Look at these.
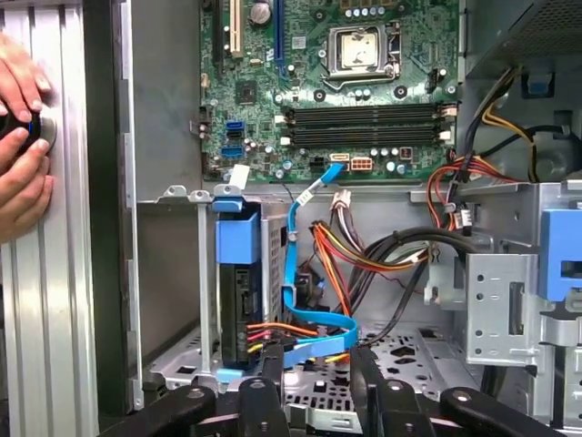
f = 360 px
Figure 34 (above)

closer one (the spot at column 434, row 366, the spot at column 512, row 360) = The spot at column 512, row 360.
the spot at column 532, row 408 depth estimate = 0.199 metres.
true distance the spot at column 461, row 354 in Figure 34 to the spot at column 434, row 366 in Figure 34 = 0.059 metres.
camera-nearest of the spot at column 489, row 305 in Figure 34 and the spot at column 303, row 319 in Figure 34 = The spot at column 489, row 305 in Figure 34.
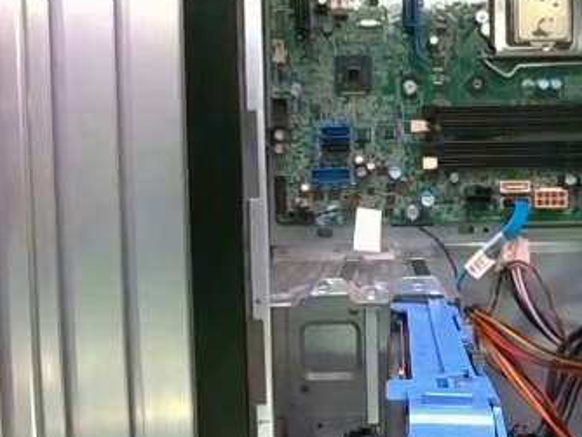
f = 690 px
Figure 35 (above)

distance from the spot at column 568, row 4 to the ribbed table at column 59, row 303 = 0.351 metres.
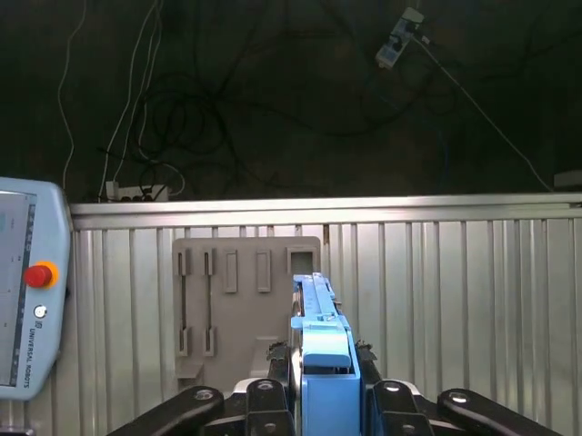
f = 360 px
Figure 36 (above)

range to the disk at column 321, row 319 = 0.163 metres.
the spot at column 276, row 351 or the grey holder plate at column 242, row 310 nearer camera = The spot at column 276, row 351.
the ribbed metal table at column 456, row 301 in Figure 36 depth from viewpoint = 0.517 metres.
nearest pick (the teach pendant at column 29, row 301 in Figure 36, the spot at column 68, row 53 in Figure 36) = The teach pendant at column 29, row 301 in Figure 36.
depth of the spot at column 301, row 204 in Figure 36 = 0.515 metres.
